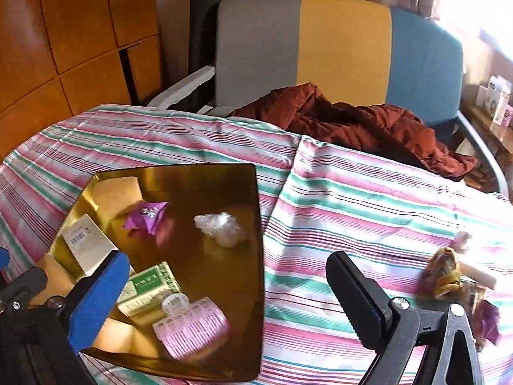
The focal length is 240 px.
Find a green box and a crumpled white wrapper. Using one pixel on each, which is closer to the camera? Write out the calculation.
Green box: pixel (148, 286), depth ≈ 22.5 cm
Crumpled white wrapper: pixel (220, 228), depth ≈ 28.3 cm
Compare the depths: 22.5 < 28.3
Answer: green box
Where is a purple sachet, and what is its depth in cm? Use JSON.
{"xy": [145, 214], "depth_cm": 31.1}
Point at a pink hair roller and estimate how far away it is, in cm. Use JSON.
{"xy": [193, 330], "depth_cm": 18.3}
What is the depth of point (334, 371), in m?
0.164
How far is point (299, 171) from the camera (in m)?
0.402
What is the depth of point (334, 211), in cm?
32.3
